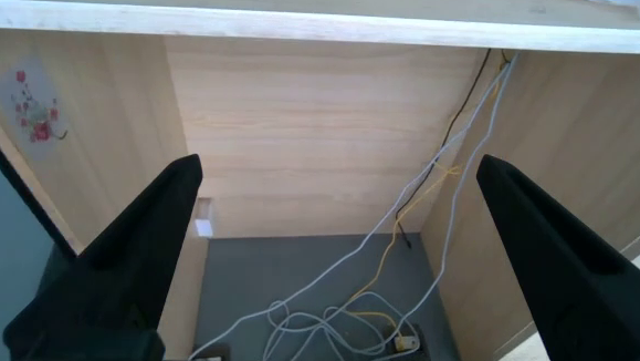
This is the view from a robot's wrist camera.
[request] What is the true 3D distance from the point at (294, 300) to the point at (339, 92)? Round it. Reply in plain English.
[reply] The distance separating the point at (294, 300) and the point at (339, 92) is roughly 61 cm.
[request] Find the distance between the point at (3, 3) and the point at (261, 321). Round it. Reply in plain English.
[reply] A string stretched from the point at (3, 3) to the point at (261, 321) would measure 93 cm.
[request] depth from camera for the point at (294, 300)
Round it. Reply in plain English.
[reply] From the look of it, the point at (294, 300) is 106 cm from the camera.
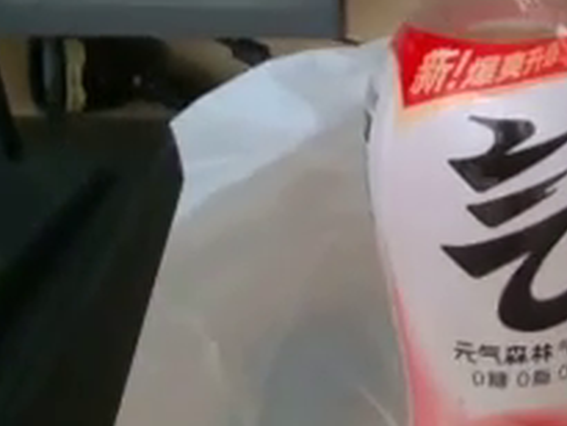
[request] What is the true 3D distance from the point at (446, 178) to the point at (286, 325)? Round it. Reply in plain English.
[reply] The distance separating the point at (446, 178) and the point at (286, 325) is roughly 12 cm.
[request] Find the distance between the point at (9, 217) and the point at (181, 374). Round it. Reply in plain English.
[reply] A string stretched from the point at (9, 217) to the point at (181, 374) would measure 31 cm.
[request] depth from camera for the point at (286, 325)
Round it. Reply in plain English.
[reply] From the look of it, the point at (286, 325) is 28 cm from the camera.
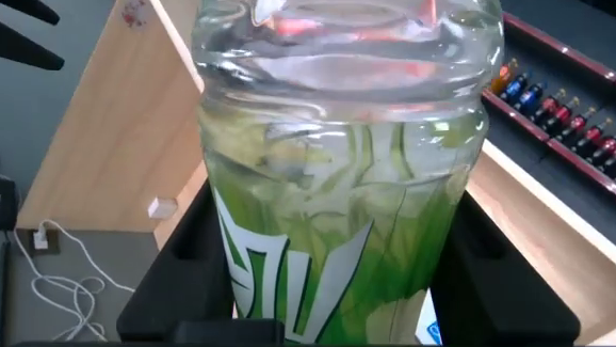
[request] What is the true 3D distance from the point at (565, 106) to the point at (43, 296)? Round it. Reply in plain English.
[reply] The distance separating the point at (565, 106) and the point at (43, 296) is roughly 260 cm.
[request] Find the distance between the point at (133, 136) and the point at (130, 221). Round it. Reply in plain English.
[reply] A string stretched from the point at (133, 136) to the point at (130, 221) would measure 39 cm.
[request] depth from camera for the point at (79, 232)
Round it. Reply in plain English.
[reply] From the look of it, the point at (79, 232) is 128 cm from the camera.
